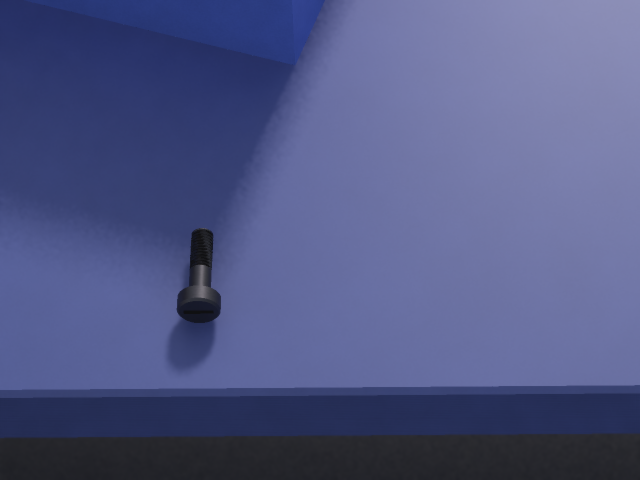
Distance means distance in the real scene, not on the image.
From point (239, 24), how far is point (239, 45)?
0.040ft

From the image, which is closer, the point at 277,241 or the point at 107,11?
the point at 277,241

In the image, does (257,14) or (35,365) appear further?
(257,14)

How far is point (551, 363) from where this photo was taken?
72.8 centimetres

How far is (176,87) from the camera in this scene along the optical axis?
2.644ft

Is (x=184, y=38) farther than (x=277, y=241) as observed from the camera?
Yes

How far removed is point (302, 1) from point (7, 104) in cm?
11.8

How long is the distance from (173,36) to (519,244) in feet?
0.535

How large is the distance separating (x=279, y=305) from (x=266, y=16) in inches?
4.60

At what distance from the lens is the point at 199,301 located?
730 millimetres

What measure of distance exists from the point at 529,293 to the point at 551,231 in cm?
2.8

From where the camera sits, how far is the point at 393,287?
74.8 cm

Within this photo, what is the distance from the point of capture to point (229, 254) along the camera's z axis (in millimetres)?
759

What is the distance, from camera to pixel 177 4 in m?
0.805

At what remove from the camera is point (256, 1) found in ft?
2.588

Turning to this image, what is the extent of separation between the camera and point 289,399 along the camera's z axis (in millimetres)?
727

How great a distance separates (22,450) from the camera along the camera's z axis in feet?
5.501

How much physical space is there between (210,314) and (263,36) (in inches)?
4.87

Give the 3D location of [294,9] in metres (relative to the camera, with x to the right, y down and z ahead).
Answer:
(-0.009, -0.085, 0.789)

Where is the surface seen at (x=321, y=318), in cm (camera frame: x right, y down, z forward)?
(0.1, 2.7, 74.1)

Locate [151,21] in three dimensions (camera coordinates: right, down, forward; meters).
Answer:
(-0.065, -0.084, 0.819)
